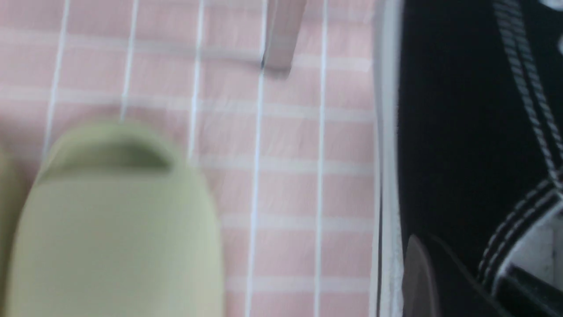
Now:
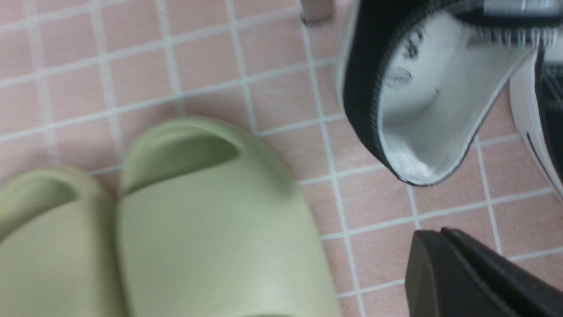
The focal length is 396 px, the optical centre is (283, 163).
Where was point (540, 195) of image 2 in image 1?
hidden
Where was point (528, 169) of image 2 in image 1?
hidden
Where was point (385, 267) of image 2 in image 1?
out of view
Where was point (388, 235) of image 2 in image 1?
[289, 289]
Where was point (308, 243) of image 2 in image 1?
[215, 273]
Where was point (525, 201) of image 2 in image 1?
hidden
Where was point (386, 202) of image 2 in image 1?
[295, 258]
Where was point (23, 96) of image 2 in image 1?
out of view
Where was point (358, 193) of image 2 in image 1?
[272, 242]
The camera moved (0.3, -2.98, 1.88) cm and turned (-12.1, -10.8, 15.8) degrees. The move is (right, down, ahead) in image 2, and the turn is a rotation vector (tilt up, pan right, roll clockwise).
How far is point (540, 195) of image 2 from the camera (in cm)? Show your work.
In image 1: hidden, so can't triangulate
Depth ≈ 25.2 cm
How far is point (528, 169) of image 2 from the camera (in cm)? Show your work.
In image 1: hidden, so can't triangulate
Depth ≈ 25.2 cm
